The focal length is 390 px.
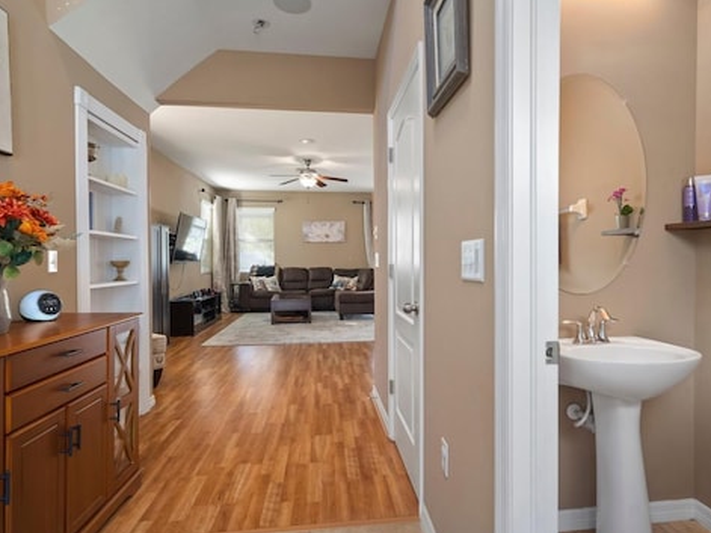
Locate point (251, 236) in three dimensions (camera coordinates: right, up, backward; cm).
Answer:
(-232, 71, -899)

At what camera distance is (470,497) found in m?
1.16

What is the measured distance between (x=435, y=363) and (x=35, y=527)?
145 centimetres

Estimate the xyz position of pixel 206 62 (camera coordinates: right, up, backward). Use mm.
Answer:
(-1181, 1644, -3119)

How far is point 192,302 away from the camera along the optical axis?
235 inches

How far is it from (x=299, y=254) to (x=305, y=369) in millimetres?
5209

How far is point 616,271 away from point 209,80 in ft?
10.4

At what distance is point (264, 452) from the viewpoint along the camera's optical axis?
2.43 metres

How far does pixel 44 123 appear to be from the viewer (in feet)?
6.80

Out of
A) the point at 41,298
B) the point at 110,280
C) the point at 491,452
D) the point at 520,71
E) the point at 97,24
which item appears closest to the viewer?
the point at 520,71

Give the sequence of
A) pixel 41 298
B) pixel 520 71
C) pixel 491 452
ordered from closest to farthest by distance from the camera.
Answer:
pixel 520 71
pixel 491 452
pixel 41 298

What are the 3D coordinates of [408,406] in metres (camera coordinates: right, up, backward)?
(0.29, -0.74, -2.07)

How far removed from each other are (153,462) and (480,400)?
210 cm

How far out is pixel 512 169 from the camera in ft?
2.78

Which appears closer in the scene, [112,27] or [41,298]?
[41,298]

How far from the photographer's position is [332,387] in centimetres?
353

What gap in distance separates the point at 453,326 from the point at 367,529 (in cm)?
105

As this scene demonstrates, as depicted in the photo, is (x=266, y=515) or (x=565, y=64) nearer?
(x=565, y=64)

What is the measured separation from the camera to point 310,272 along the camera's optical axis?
855cm

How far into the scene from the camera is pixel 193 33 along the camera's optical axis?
2.76m

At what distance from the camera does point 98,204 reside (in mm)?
2980

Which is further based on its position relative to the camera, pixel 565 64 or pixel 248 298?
pixel 248 298

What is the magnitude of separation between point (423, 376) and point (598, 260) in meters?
0.92
